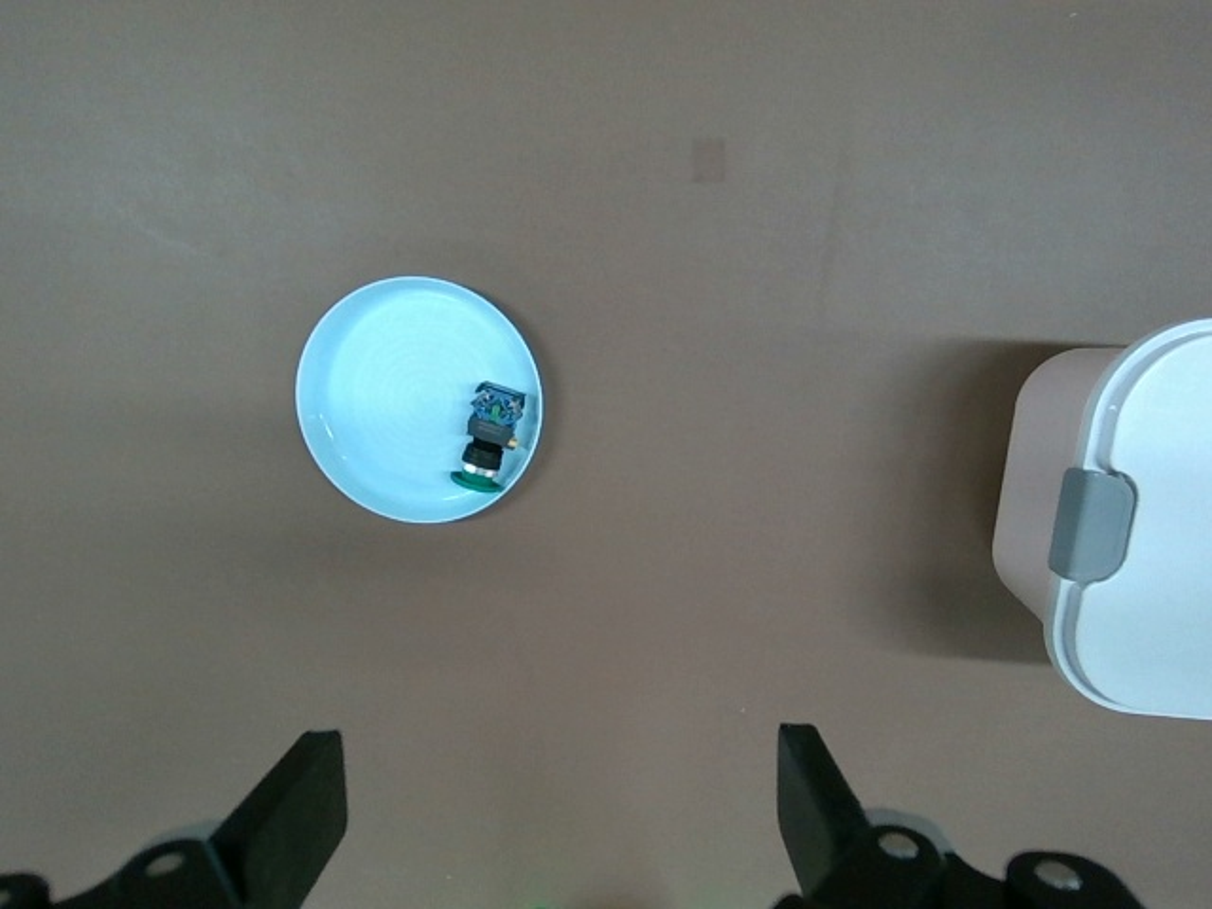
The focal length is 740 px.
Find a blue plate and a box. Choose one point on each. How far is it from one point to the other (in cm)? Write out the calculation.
Blue plate: at (379, 408), depth: about 55.9 cm
Box: at (1137, 550), depth: about 40.8 cm
Gap across the image: about 48.0 cm
Depth gap = 55.9 - 40.8 = 15.1 cm
Distance = sqrt(gap across the image^2 + depth gap^2) = sqrt(48.0^2 + 15.1^2) = 50.3 cm
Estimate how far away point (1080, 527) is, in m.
0.408
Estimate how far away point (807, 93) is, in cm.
50.6
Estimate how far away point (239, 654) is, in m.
0.609
